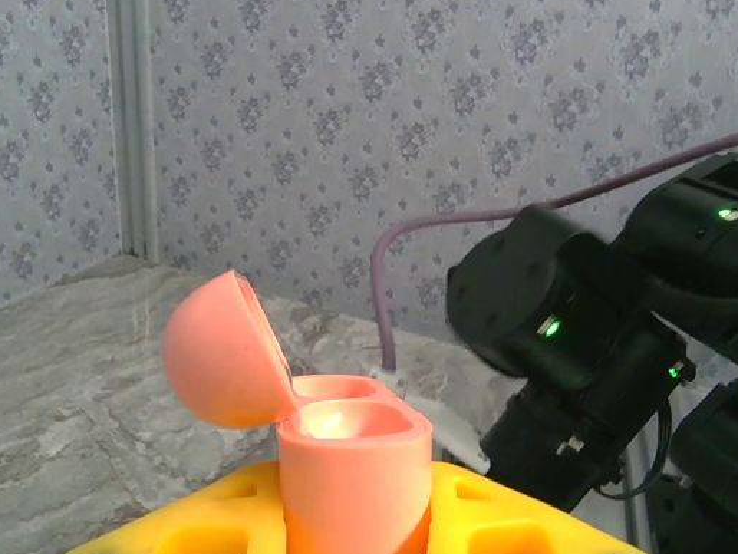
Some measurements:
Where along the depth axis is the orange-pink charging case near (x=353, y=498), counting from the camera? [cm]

6.8

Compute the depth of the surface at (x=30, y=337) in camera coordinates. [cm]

60.9

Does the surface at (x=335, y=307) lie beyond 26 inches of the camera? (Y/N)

Y

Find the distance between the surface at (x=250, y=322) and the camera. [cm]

6.7

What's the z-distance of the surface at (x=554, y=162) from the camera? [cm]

67.5

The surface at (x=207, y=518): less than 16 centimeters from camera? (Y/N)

Y

